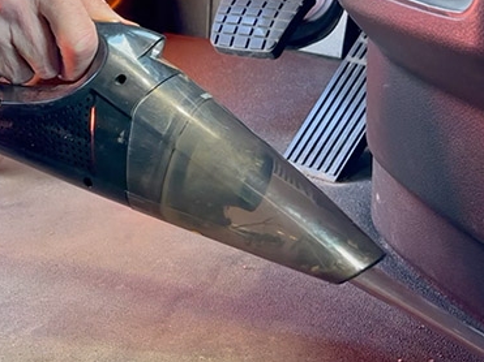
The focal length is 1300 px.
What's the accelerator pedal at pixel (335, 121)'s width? 5.3 cm or so.
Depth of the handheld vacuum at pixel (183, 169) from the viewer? 77.0 cm, roughly.
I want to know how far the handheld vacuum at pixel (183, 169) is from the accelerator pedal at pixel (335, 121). I'd say 40.3 cm.
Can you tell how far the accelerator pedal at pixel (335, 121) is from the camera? About 114.7 cm.
